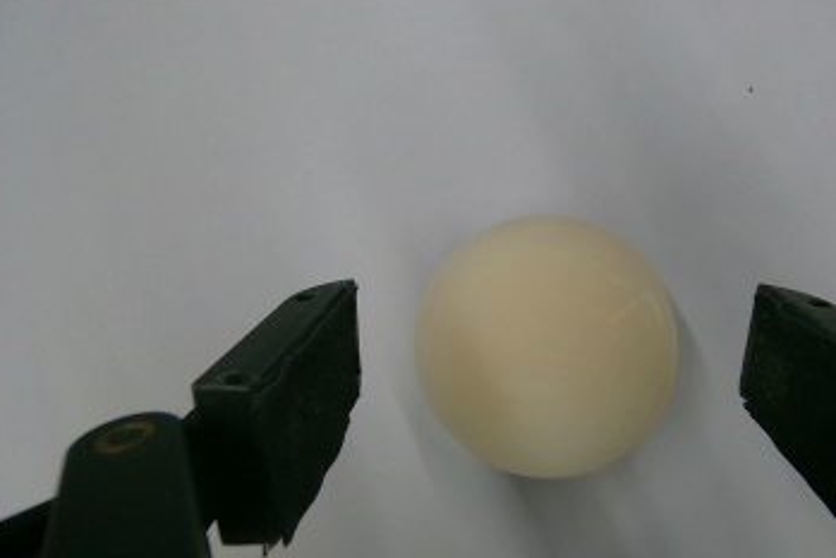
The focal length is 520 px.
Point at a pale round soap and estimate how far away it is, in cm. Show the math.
Pixel: (547, 329)
Endpoints: (418, 348), (676, 348)
Size in pixels = 676 - 418 = 258 px
Physical size ≈ 6.4 cm
Depth = focal length * physical size / size in pixels = 520 * 6.4 / 258 = 12.9 cm
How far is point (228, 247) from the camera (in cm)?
16.3
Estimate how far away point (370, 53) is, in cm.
17.4
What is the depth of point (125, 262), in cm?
16.2
